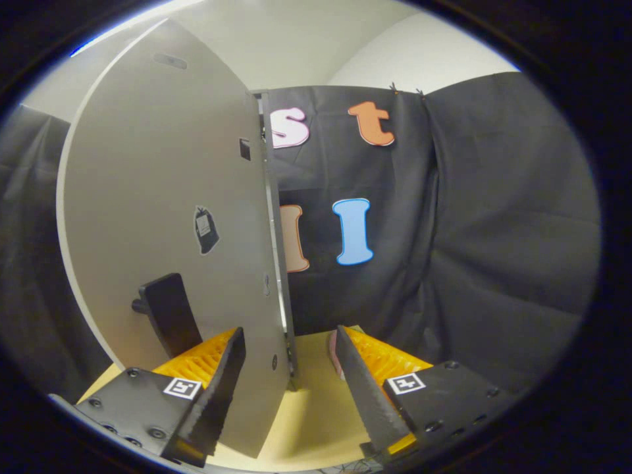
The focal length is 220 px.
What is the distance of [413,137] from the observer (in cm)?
83.9

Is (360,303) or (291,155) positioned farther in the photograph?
(360,303)

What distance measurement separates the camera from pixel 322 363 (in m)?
0.66

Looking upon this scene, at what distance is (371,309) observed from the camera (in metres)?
1.01

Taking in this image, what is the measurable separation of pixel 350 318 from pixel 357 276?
0.27m

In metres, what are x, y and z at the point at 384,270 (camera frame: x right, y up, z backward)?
(0.324, -0.174, -0.962)

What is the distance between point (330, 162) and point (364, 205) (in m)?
0.25

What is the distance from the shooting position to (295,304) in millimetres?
958

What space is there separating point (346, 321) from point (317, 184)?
76.9 cm

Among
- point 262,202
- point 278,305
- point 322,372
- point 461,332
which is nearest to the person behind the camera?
point 262,202

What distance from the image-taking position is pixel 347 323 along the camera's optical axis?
3.338 ft

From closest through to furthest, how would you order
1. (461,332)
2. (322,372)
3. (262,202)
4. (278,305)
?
(262,202), (278,305), (322,372), (461,332)

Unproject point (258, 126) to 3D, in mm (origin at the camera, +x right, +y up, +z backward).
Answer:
(-114, 269, -389)

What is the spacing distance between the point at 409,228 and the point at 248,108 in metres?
0.84

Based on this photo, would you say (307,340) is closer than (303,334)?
Yes

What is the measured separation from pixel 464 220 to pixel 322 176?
0.66 m

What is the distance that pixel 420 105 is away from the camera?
31.69 inches

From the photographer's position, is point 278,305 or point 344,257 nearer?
point 278,305

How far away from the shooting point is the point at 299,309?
966mm

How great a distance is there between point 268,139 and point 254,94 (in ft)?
0.49

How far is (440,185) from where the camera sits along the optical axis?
0.88 metres

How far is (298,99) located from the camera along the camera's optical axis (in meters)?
0.81

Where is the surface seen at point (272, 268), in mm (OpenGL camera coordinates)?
(-87, -73, -427)
